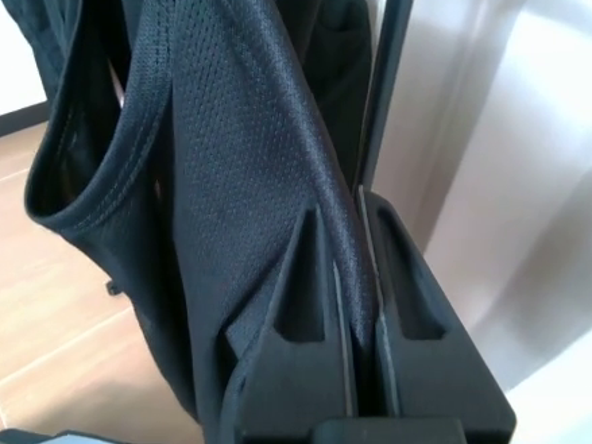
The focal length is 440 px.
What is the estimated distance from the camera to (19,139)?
1721 mm

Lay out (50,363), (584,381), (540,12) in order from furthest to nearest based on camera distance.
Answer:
(50,363) → (584,381) → (540,12)

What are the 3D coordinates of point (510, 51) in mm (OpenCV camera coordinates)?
(229, -182, 454)

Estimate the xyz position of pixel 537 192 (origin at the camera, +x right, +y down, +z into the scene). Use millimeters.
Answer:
(307, -38, 540)

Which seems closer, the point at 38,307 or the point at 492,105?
the point at 492,105

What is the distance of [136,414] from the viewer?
1.09 m

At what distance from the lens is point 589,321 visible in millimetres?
547

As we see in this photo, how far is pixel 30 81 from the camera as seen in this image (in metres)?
1.60

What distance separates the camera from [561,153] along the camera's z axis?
0.49 metres

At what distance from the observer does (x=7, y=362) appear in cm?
116.3

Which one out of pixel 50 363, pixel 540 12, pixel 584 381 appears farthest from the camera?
pixel 50 363

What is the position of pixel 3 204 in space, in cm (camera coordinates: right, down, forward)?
(-100.0, -6.0, 151.2)

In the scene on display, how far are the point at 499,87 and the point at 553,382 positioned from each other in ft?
1.53

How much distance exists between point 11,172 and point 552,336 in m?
1.76

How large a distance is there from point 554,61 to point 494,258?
32.2 cm

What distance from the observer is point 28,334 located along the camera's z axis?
1.22 metres

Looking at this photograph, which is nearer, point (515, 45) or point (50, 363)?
point (515, 45)

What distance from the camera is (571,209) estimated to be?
1.685ft

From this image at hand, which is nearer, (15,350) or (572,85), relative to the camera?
(572,85)

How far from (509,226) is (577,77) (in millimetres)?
233

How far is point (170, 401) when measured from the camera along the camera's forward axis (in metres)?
1.11

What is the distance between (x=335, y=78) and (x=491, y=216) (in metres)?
0.29

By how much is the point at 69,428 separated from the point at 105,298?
0.36 m
